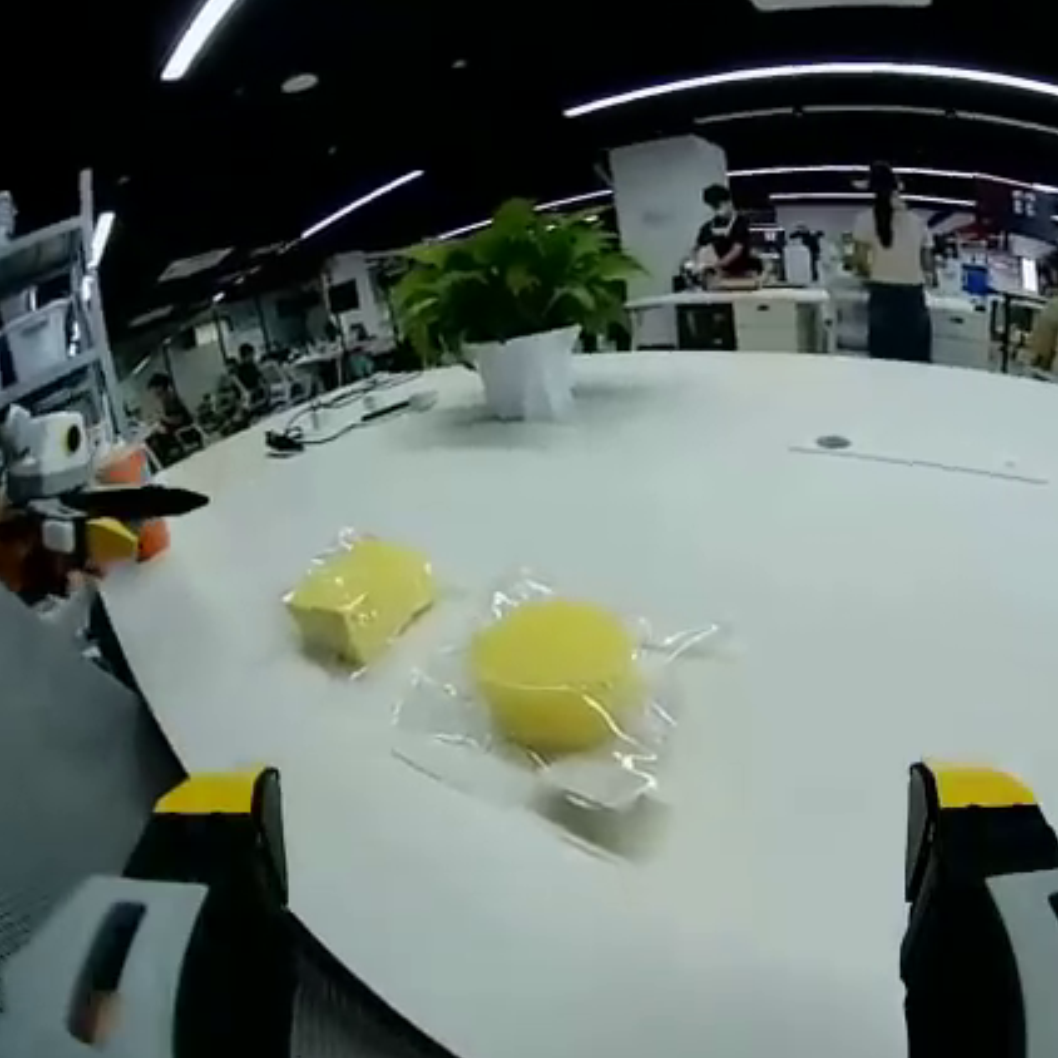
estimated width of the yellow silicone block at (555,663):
7.2cm.
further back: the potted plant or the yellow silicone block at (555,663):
The potted plant.
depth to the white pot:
73.3cm.
